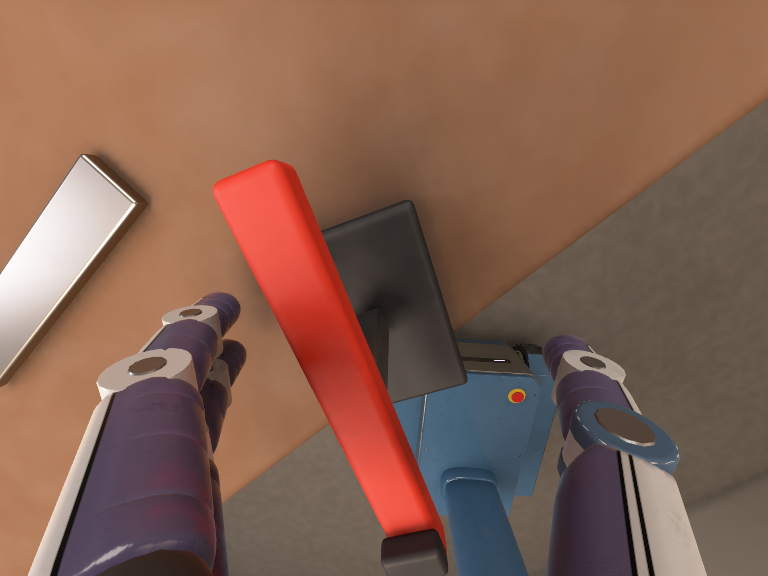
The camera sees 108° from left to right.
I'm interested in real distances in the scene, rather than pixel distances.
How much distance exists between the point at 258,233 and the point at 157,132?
112 millimetres

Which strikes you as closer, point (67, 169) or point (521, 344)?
point (67, 169)

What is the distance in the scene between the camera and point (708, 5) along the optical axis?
108mm

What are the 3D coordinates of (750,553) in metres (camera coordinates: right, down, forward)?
(1.394, 1.010, 1.073)

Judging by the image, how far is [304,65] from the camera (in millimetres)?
118

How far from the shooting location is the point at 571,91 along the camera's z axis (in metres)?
0.118

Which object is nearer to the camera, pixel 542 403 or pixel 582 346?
pixel 582 346

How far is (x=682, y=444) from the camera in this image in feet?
3.806

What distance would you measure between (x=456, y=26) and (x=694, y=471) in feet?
6.266

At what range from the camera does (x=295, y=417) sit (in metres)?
0.175

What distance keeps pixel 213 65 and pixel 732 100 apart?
0.712 feet

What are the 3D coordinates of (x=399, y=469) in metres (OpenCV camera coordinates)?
(0.005, 0.056, 0.086)

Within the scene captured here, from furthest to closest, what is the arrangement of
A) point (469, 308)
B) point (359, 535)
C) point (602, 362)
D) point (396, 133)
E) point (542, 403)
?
point (359, 535) > point (542, 403) > point (469, 308) > point (396, 133) > point (602, 362)

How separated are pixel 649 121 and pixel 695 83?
20mm

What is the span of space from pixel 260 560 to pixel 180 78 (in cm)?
210.9

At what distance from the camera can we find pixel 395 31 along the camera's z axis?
0.372 ft

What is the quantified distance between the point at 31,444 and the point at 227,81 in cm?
26.6

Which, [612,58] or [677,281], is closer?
[612,58]

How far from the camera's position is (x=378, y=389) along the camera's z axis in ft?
0.264

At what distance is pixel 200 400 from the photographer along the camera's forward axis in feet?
0.216

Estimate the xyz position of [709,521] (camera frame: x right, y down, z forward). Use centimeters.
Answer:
(137.8, 98.9, 119.5)

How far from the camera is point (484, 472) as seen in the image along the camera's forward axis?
86.7 cm

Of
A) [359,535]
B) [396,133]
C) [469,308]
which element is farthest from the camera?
[359,535]
